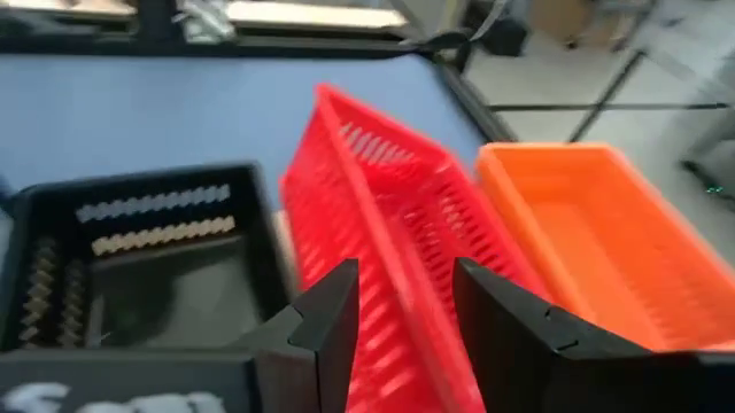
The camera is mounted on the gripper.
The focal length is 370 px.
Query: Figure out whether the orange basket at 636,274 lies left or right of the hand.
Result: right
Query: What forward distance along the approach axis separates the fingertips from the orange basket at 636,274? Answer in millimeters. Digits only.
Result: 130
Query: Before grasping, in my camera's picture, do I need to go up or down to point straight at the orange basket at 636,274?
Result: down
